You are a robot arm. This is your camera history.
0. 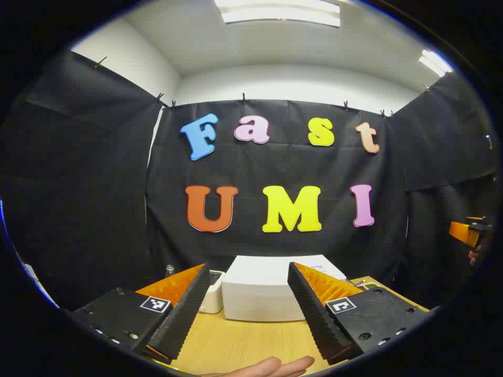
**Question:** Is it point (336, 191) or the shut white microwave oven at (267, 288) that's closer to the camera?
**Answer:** the shut white microwave oven at (267, 288)

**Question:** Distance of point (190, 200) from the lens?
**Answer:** 0.927 meters

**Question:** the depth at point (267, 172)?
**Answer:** 0.954 meters

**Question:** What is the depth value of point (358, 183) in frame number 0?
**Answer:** 0.902 meters

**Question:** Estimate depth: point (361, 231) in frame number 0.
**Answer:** 0.832 meters

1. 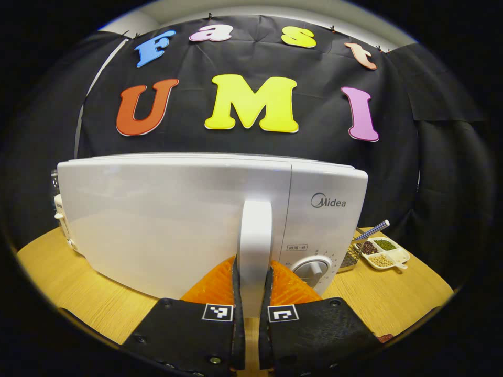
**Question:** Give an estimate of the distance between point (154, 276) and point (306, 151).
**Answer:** 0.595 meters

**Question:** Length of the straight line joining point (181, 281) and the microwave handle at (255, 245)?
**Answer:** 0.103 meters

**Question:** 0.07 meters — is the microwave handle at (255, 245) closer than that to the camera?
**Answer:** no

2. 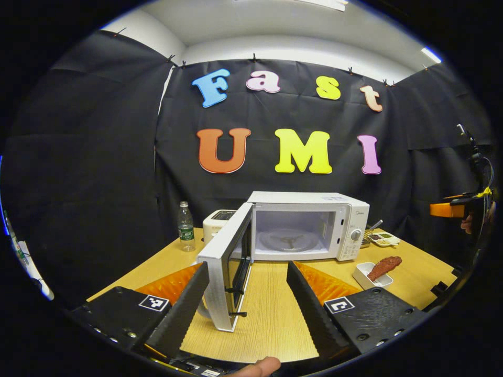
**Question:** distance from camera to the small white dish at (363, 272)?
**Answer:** 0.343 meters

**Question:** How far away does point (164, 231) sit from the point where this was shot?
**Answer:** 0.910 meters

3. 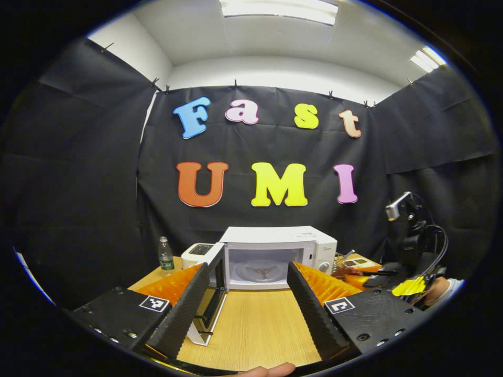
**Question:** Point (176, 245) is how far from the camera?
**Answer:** 0.900 meters

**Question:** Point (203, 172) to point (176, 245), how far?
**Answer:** 0.530 meters

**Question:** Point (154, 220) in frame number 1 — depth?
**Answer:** 0.122 meters

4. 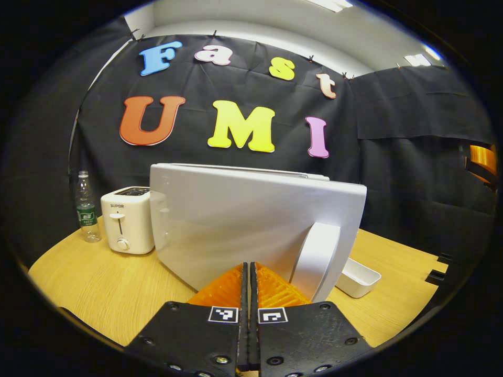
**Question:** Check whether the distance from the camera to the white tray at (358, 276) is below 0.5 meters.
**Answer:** yes

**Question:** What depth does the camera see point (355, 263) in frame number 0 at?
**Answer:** 0.794 meters

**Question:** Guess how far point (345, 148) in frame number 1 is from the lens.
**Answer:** 0.565 meters

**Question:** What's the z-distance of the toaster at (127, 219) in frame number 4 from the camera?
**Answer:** 0.294 meters

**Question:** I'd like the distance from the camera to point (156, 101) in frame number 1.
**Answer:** 0.525 meters

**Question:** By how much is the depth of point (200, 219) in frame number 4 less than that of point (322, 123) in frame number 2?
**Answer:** 0.720 meters

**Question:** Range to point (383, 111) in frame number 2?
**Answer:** 0.831 meters

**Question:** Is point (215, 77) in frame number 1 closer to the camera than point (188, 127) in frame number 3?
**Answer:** yes

